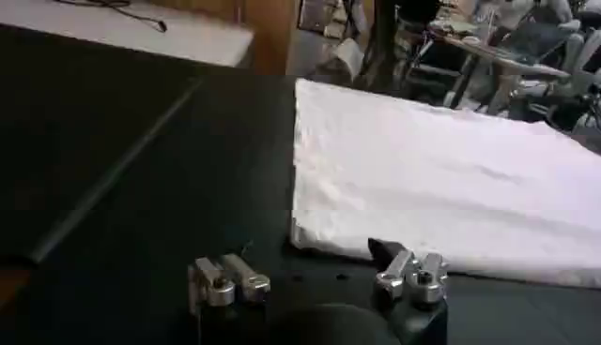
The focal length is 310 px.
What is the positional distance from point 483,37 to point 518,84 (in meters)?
0.393

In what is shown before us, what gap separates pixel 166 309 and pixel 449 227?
0.913ft

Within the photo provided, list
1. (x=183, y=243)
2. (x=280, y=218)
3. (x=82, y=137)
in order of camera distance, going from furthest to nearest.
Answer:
(x=82, y=137)
(x=280, y=218)
(x=183, y=243)

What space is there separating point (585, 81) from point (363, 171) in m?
2.053

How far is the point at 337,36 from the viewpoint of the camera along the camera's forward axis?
18.466 ft

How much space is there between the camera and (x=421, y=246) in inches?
11.58

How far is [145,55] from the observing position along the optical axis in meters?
0.614

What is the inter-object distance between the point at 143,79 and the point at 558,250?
2.023 feet

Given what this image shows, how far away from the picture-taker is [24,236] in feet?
0.736

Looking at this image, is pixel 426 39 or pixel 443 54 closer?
pixel 426 39

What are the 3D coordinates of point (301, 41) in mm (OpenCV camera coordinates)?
(14, -2285, 5245)

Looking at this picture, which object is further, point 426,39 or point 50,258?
point 426,39

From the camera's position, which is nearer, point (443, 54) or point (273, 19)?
point (273, 19)

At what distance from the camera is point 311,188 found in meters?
0.343

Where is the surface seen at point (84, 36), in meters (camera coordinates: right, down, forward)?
(-0.477, -0.308, 0.675)

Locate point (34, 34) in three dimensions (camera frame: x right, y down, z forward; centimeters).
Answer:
(-51.7, -27.5, 59.8)

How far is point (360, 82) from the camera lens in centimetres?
187.2

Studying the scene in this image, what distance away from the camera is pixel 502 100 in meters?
1.738

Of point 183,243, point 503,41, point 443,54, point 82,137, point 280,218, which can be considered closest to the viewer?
point 183,243

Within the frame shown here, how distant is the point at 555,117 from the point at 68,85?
242.3 centimetres

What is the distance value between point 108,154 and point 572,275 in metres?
0.482

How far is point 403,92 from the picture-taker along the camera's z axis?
1611 millimetres

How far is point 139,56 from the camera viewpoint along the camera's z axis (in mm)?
603
